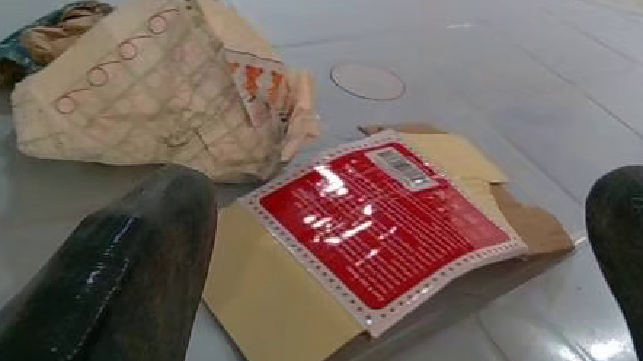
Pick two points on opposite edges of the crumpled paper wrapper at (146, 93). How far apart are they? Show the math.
Physical size ≈ 7.8 cm
Endpoints: (89, 31), (227, 181)
Size in pixels = √((227 - 89)² + (181 - 31)²) = 204 px
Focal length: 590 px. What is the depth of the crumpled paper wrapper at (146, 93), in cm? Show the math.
Depth = focal length × physical size / size in pixels = 590 × 7.8 / 204 = 22.6 cm
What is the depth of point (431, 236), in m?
0.22
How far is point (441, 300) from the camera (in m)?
0.22
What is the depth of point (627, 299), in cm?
9.0
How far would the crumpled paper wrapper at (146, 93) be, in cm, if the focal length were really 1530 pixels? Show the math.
Depth = focal length × physical size / size in pixels = 1530 × 7.8 / 204 = 58.5 cm
